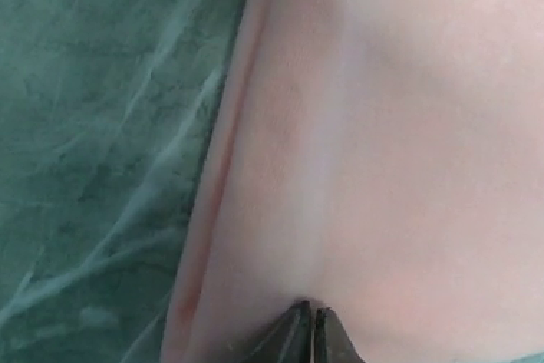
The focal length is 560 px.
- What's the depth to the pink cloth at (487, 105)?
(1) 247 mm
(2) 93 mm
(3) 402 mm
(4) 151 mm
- (4) 151 mm
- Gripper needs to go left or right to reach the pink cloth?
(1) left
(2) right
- (2) right
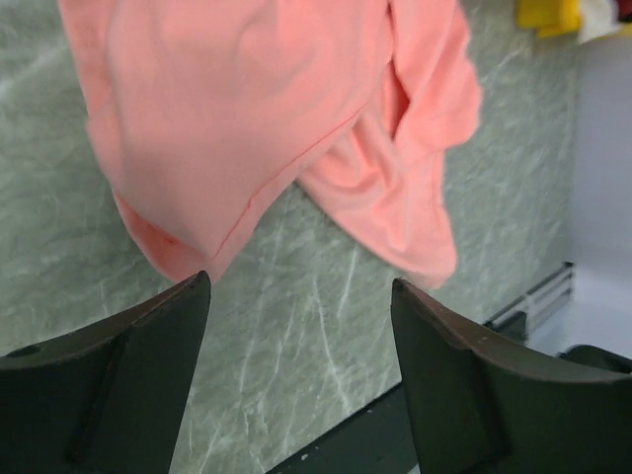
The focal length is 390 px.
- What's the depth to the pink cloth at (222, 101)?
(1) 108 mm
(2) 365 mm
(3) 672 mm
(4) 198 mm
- (4) 198 mm
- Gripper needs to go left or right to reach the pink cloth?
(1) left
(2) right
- (1) left
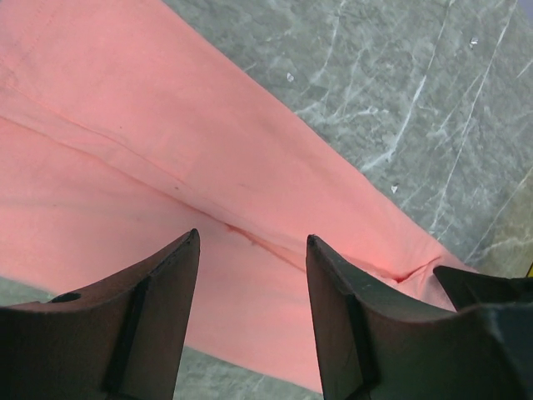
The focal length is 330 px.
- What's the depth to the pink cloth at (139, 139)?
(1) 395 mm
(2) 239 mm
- (2) 239 mm
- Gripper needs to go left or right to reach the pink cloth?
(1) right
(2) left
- (2) left
